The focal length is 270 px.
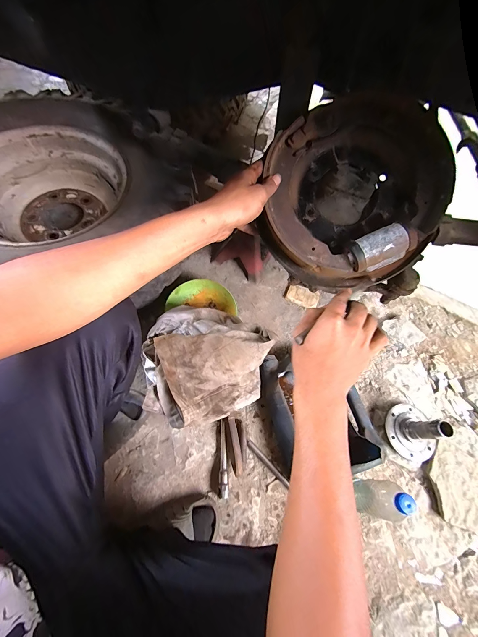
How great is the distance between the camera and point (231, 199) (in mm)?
331

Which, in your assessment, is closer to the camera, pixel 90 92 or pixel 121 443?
pixel 121 443

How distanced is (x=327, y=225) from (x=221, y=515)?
632mm

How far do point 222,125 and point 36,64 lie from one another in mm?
762

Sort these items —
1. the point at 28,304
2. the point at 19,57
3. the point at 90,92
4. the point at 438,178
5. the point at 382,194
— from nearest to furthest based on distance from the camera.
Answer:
the point at 28,304, the point at 438,178, the point at 382,194, the point at 19,57, the point at 90,92

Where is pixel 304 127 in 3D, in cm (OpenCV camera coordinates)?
(9.2, -26.6, 38.1)

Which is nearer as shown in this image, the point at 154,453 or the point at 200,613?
the point at 200,613

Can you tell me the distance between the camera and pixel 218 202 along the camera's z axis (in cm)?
33.0

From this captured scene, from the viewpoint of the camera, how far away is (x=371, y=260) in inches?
14.77

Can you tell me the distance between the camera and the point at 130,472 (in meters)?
0.620

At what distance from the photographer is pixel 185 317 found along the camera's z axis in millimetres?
667

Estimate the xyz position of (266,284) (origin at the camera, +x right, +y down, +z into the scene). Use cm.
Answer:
(9.2, -11.4, 90.9)

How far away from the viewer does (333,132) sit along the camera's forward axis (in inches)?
14.95

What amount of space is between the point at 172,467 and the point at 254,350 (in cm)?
34.4

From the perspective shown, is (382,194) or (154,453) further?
(154,453)

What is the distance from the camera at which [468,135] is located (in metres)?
0.634

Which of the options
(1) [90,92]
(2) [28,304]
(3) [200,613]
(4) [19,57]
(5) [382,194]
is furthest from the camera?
(1) [90,92]

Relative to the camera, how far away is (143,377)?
0.734 meters

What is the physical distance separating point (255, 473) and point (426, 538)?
1.450ft

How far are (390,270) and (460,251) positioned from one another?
85.8cm

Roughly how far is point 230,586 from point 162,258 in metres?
0.370

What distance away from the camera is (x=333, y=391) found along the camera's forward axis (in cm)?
29.8

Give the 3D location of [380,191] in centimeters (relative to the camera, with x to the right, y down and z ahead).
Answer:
(20.8, -18.6, 40.2)
